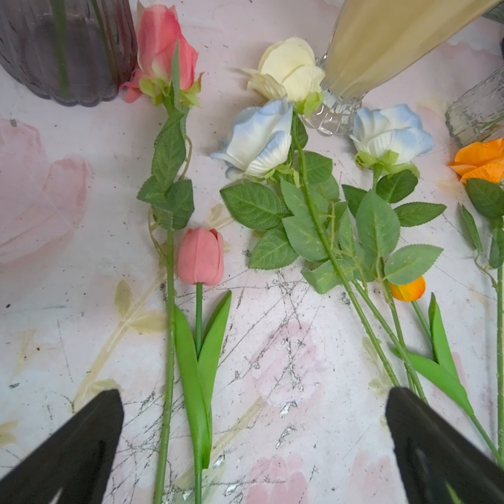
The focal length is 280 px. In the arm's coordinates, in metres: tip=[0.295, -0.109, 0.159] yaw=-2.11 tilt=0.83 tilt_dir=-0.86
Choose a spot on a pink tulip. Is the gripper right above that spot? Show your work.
Pink tulip: at (201, 257)
Where the gripper would land: (198, 370)
Offset right in the picture ≈ -0.004 m
Offset up in the picture ≈ 0.075 m
Picture right, in the arm's axes = (cos(yaw), sin(yaw)) = (cos(-2.11), sin(-2.11)) = (-0.513, -0.858)
Picture up, in the arm's axes = (-sin(yaw), cos(yaw)) = (0.858, -0.513)
Move = offset right × picture right + offset up × picture up = -0.004 × (-0.513, -0.858) + 0.075 × (0.858, -0.513) = (0.066, -0.035) m
New position = tip + move = (0.295, -0.109) + (0.066, -0.035) = (0.361, -0.144) m
Length of the move = √(0.066² + (-0.035)²) = 0.075 m
Lined up (within 0.02 m)? 0.075 ≥ 0.02, so no
